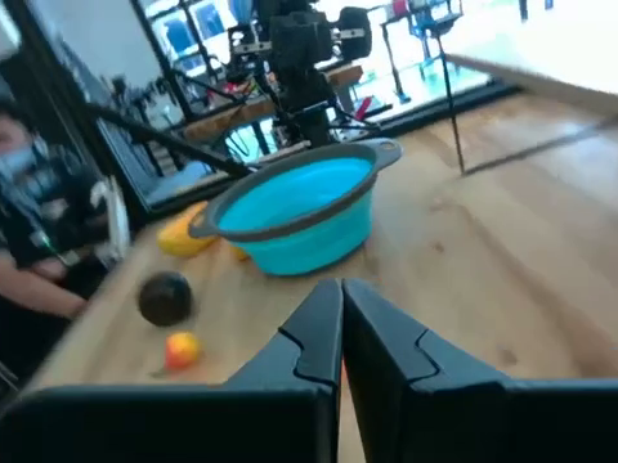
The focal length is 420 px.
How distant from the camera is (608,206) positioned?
1.204ft

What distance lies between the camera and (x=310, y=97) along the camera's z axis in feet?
2.25

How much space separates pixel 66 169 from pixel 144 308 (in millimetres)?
683

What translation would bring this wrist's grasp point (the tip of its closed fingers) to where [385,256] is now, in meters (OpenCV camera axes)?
(0.066, 0.007, 0.313)

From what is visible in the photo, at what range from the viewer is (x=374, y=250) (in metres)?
0.44

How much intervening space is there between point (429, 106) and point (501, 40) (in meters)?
0.37

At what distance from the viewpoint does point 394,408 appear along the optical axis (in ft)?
0.21

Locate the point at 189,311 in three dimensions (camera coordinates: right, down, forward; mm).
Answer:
(-129, 87, 452)

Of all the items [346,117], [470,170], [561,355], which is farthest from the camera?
[346,117]

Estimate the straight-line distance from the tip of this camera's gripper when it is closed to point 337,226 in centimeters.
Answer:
29.4

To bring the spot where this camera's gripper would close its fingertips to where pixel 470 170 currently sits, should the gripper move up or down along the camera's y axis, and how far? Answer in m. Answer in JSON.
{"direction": "up", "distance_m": 0.094}

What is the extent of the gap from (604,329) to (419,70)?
483.0cm

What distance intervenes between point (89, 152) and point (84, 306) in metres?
0.29

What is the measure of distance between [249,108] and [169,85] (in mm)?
535

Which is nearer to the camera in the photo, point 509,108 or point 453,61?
point 453,61

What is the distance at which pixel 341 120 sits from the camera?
807 millimetres

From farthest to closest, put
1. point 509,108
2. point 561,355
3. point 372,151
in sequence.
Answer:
point 509,108 > point 372,151 > point 561,355

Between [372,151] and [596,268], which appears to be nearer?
[596,268]

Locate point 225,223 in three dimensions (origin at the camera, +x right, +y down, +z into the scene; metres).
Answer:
(-0.095, -0.010, 0.479)

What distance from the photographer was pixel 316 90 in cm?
68.5

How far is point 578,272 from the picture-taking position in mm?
312

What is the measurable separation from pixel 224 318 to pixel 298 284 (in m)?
0.08

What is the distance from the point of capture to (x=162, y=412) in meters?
0.04

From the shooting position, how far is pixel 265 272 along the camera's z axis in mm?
468

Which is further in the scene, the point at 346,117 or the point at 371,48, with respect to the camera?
the point at 346,117

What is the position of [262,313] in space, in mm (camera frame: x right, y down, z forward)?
(-46, 80, 411)

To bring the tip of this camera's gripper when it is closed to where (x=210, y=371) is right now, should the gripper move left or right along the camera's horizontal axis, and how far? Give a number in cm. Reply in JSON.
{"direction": "left", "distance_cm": 9.6}
